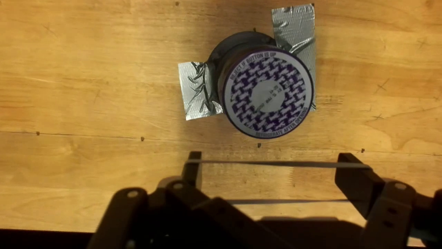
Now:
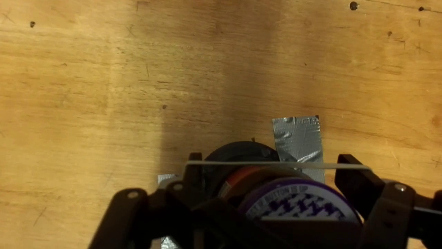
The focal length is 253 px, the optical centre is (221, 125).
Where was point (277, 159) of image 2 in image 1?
[273, 45]
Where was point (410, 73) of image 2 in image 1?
out of view
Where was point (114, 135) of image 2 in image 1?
[139, 31]
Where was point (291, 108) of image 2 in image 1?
out of view
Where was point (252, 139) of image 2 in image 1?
[254, 29]
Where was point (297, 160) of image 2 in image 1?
[292, 46]
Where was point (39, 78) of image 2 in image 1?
out of view
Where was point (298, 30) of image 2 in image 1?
out of view
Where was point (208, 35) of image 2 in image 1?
out of view
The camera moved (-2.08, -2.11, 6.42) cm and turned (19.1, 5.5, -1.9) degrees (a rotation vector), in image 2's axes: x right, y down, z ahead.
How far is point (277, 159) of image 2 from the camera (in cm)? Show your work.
Same point in image 1: (273, 45)
Lens distortion: small
Corrected for the turn = (273, 45) rotated by (-19.1, -5.5, 1.9) degrees = (247, 134)
Parallax in x = 247 − 277 = -30 px
Pixels from centre = 247 − 221 = 26 px
Depth = (focal length × move right − pixels from centre × move ahead) ÷ parallax = (253 × (-2.08) − 26 × 6.42) ÷ (-30) = (-526.24 − 166.92) ÷ (-30) = -693.16 ÷ (-30) = 23.1 cm
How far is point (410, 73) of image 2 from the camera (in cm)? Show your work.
Same point in image 1: out of view, so can't triangulate
Depth ≈ 26.4 cm
